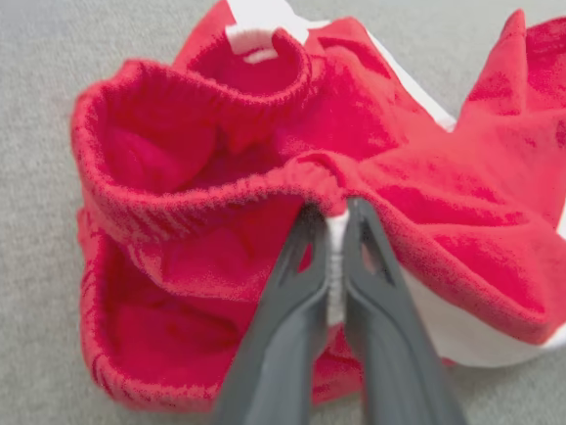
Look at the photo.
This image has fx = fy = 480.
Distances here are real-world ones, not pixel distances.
How far from point (468, 198) is point (516, 394)? About 7.9 cm.
How far from point (411, 343) is point (407, 166)? About 9.9 cm.
How far from point (510, 75) is point (18, 115)? About 21.7 cm.
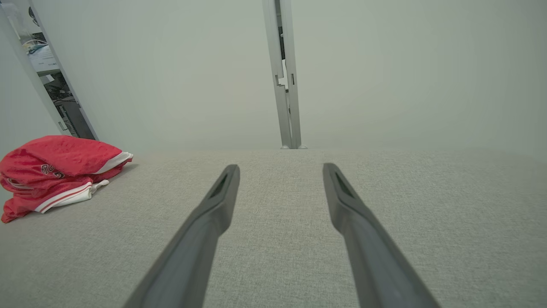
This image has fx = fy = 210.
How far from the garment at (55, 171) is point (84, 86)? About 74.8 cm.
How far from point (85, 288) is point (194, 31)? About 73.4 cm.
How far from point (312, 203) is point (73, 160)? About 47.1 cm.
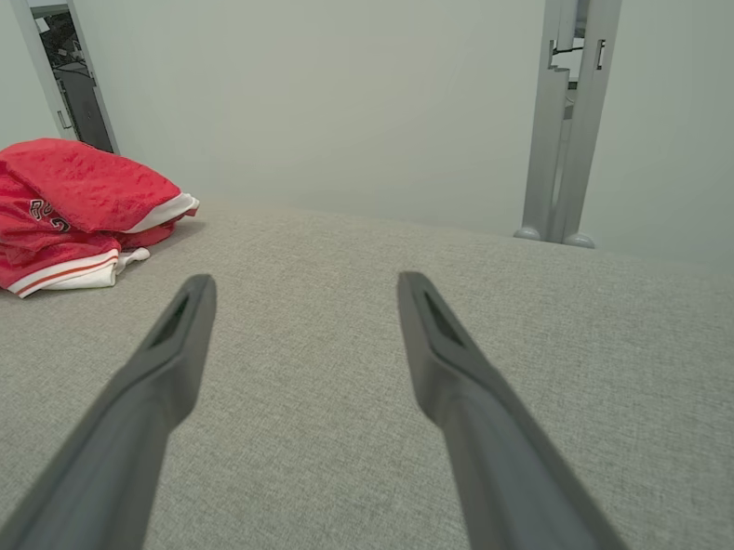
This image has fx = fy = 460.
How far from point (71, 198) is the garment at (62, 216)? About 1.8 cm.
How far from point (89, 345) is point (660, 439)? About 36.1 cm.
How far from point (196, 340) is point (435, 40)? About 67.0 cm.
